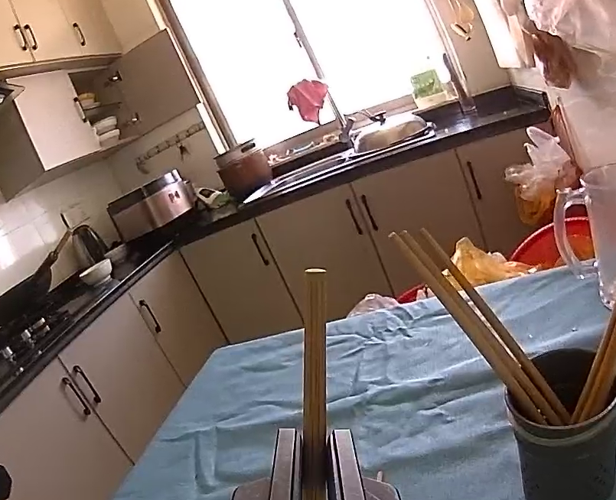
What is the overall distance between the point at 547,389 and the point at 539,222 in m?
1.069

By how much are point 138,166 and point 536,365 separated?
2.313 meters

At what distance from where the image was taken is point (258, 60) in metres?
2.094

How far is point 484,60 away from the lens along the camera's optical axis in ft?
5.601

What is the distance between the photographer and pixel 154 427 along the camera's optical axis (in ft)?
4.479

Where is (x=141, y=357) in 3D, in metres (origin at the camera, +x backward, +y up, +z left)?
(-1.425, -0.336, 0.539)

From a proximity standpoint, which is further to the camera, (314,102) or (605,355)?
(314,102)

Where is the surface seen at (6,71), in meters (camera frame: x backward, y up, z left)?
(-1.398, 0.710, 1.099)

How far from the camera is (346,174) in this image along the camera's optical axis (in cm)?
153.8

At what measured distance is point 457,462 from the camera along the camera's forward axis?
0.354 metres

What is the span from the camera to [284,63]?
2.071 m

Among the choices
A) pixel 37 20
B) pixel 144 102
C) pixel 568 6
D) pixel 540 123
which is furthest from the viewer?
pixel 144 102

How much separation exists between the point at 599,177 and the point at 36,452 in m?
1.252

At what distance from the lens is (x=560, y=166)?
112.1cm

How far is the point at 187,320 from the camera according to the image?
1.709m

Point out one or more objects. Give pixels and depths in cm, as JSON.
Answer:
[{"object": "dark grey holder", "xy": [568, 465], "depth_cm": 23.6}]

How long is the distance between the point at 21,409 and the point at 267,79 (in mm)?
1737
